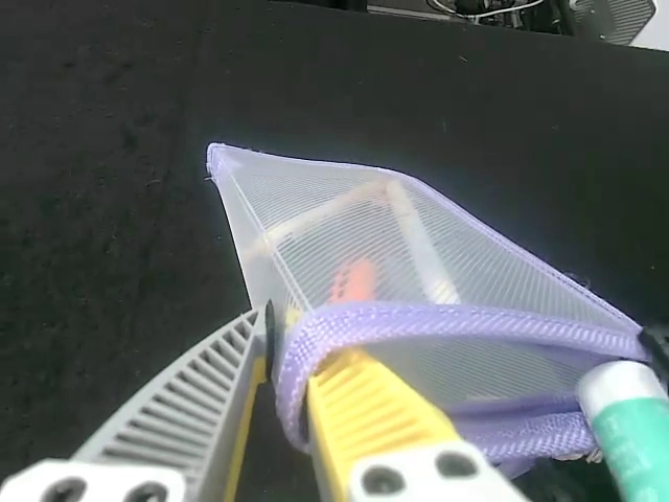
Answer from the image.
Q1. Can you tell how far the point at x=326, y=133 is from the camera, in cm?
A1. 31.1 centimeters

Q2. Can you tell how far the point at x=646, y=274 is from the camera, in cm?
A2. 28.5 centimeters

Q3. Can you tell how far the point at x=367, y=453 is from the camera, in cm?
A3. 8.4 centimeters

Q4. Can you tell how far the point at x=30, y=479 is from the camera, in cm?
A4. 6.7 centimeters

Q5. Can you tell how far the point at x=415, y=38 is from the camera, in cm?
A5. 35.4 centimeters

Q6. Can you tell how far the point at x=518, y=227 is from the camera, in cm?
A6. 29.2 centimeters

